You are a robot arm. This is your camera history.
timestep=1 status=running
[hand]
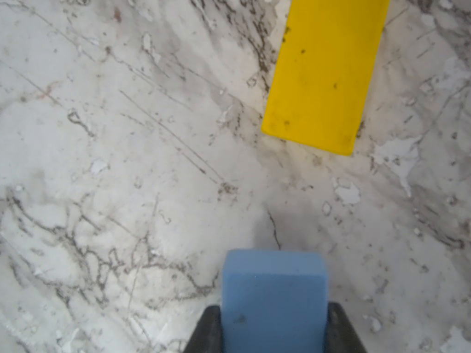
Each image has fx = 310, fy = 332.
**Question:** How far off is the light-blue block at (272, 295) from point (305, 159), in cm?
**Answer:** 4.5 cm

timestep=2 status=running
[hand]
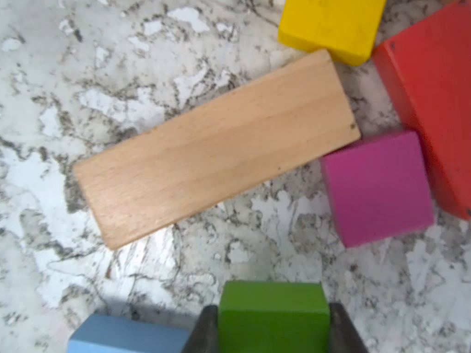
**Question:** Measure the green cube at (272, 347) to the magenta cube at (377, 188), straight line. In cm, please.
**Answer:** 5.4 cm

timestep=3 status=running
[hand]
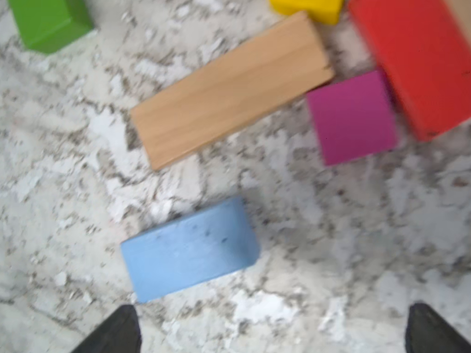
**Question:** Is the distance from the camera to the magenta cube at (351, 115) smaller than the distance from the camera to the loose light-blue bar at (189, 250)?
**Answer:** yes

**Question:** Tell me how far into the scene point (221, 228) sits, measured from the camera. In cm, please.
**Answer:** 14.0 cm

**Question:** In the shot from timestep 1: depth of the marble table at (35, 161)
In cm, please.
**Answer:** 11.7 cm

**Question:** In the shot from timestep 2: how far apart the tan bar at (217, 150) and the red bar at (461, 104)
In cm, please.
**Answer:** 7.8 cm

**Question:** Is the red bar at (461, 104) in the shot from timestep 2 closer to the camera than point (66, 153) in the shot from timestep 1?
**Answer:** yes

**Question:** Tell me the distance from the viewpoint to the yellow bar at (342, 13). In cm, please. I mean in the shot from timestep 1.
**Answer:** 8.9 cm

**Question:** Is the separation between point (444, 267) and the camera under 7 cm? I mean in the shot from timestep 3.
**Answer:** no

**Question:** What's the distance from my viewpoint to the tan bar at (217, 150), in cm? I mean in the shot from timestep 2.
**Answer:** 10.0 cm

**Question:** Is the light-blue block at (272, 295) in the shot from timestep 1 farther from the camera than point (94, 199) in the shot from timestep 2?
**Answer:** no

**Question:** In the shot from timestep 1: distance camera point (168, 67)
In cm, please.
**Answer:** 11.0 cm

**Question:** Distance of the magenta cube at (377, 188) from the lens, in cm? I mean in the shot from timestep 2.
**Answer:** 9.6 cm

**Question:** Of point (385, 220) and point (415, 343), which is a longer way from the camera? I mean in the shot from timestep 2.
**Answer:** point (415, 343)

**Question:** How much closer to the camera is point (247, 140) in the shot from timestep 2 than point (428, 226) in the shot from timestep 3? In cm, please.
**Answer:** 3.0 cm

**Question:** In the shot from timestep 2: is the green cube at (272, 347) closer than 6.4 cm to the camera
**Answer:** no

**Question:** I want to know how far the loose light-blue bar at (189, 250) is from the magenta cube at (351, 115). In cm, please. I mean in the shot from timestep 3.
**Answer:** 8.9 cm

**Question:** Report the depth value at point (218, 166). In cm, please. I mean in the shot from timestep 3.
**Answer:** 15.3 cm

